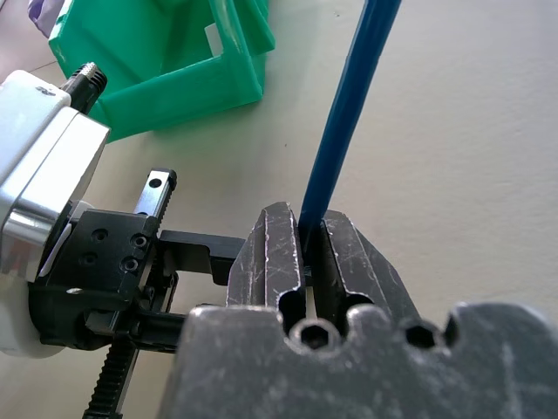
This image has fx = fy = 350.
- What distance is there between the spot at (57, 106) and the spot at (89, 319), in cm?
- Close to 7.3 centimeters.
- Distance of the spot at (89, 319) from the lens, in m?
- Roughly 0.120 meters.
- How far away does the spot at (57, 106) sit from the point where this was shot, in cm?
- Around 9.2 centimeters.
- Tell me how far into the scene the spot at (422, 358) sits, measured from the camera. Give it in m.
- Around 0.047 meters.
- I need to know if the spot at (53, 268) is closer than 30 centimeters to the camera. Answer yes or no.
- yes
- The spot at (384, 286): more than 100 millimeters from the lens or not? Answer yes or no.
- no
